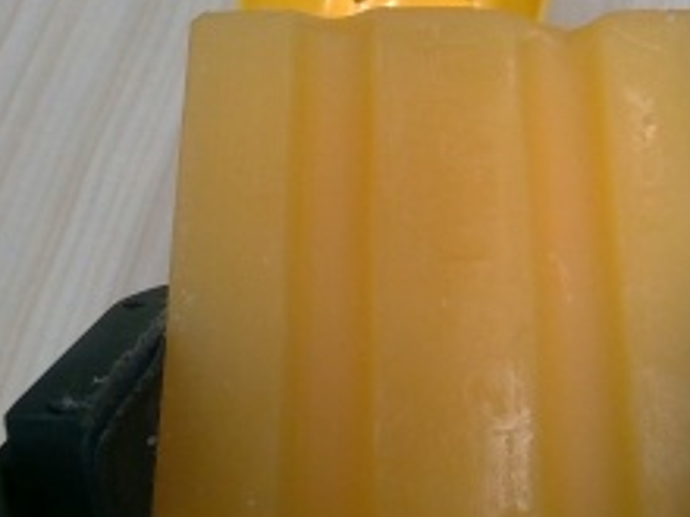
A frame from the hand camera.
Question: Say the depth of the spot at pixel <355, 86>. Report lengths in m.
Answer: 0.085 m

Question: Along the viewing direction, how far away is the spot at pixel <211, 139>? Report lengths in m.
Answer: 0.085 m

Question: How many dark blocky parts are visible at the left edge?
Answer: There is one dark blocky part at the left edge.

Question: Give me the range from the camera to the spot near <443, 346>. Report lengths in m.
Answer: 0.076 m

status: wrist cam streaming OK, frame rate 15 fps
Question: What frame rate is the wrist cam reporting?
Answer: The wrist cam is reporting 15 fps.

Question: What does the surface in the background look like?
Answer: It's a pale, whitish surface with streaks like light wood grain.

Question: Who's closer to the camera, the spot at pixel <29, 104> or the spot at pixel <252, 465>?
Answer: the spot at pixel <252, 465>

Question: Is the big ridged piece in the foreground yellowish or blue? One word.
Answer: Yellowish

